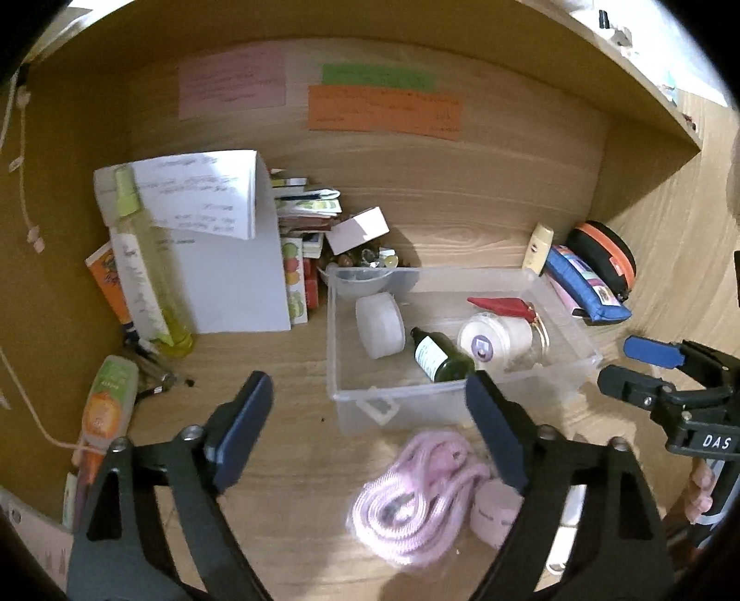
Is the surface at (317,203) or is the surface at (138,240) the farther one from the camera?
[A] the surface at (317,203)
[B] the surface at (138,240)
[A] the surface at (317,203)
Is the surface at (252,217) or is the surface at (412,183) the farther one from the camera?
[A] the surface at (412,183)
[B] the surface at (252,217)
[A] the surface at (412,183)
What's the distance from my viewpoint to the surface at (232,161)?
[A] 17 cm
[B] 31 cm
[A] 17 cm
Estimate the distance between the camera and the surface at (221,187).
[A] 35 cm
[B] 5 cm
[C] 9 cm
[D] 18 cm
[D] 18 cm
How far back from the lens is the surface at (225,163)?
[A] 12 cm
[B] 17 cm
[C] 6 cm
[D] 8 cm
[B] 17 cm
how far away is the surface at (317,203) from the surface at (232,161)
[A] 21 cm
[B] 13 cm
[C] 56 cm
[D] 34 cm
[B] 13 cm
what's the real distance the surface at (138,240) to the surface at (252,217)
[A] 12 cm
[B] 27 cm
[A] 12 cm
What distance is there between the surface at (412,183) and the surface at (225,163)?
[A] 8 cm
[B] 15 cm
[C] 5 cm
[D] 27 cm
[D] 27 cm
